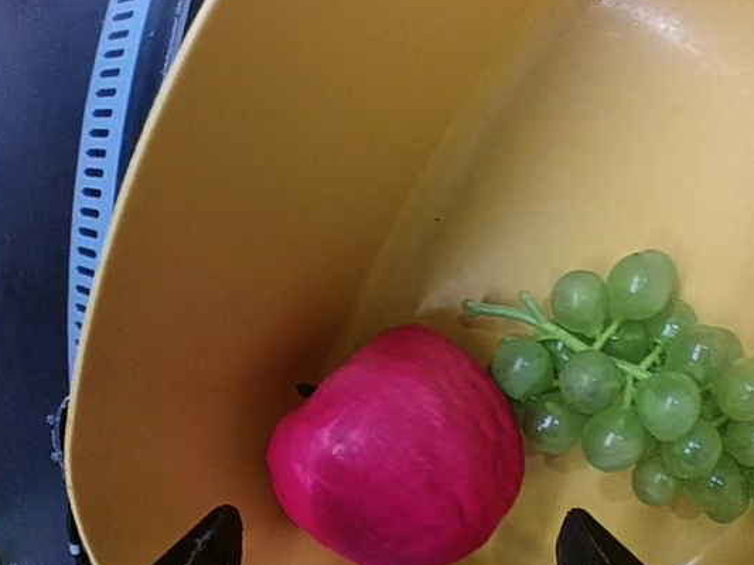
Q1. tcp to the red apple @ (399,446) along the approach axis, how far
Give it in centimeters.
A1. 2.3 centimeters.

Q2. Could you tell me the side and height adjustment to line the gripper up with the red apple @ (399,446), in centimeters?
A2. 0.0 centimeters left; 0.6 centimeters up.

